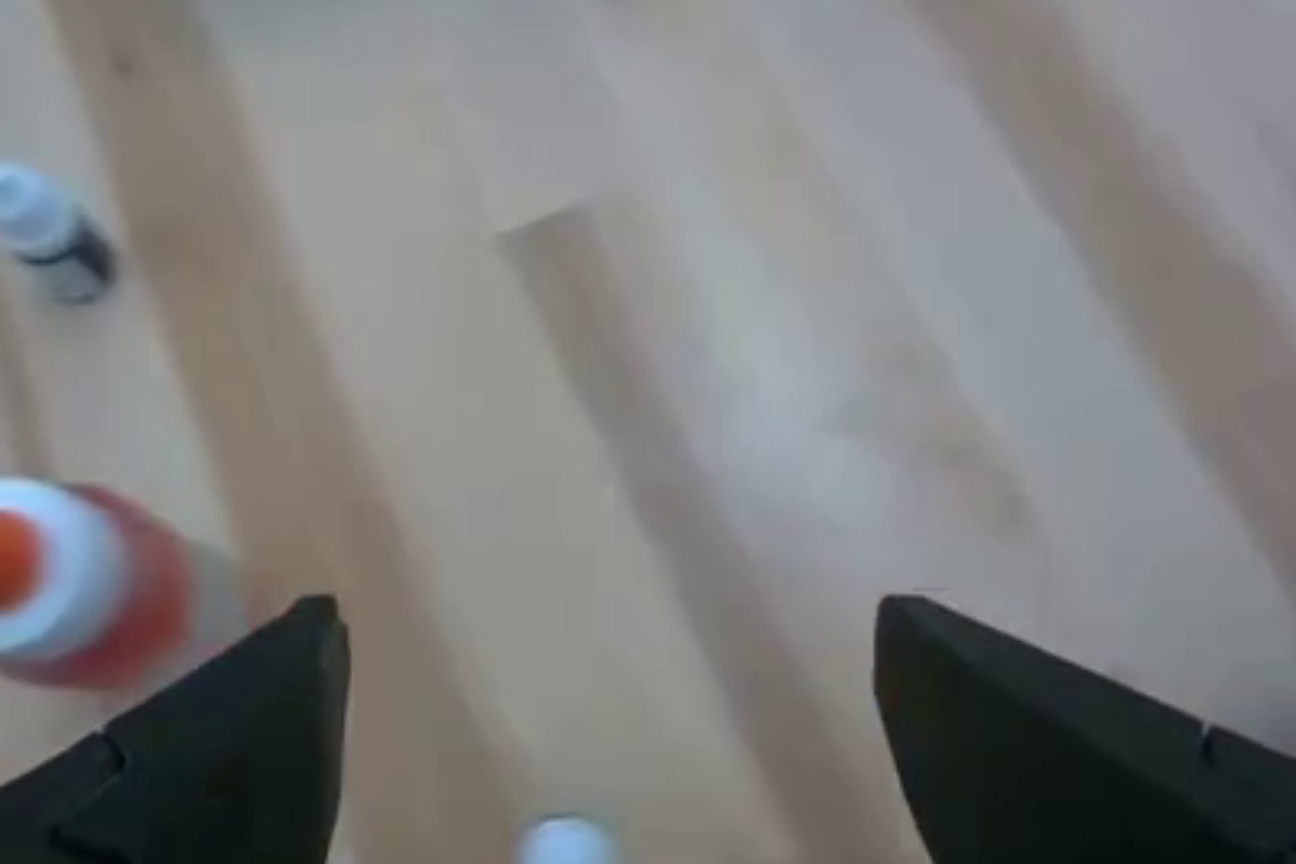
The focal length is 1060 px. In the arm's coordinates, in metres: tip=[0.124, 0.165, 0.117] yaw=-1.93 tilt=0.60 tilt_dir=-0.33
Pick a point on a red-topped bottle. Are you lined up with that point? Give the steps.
Red-topped bottle: at (43, 579)
Where the gripper would land if lowered straight down: (571, 677)
Error right in the picture ≈ -0.080 m
Error up in the picture ≈ 0.011 m
Picture right, in the arm's axes = (cos(yaw), sin(yaw)) = (cos(-1.93), sin(-1.93)) = (-0.352, -0.936)
Picture up, in the arm's axes = (-sin(yaw), cos(yaw)) = (0.936, -0.352)
Move = error right · picture right + error up · picture up = -0.080 · (-0.352, -0.936) + 0.011 · (0.936, -0.352) = (0.038, 0.071) m
Goal = tip + move = (0.124, 0.165) + (0.038, 0.071) = (0.162, 0.236) m
Length of the move = √(0.038² + 0.071²) = 0.081 m
Lined up (within 0.02 m)? 0.081 ≥ 0.02, so no
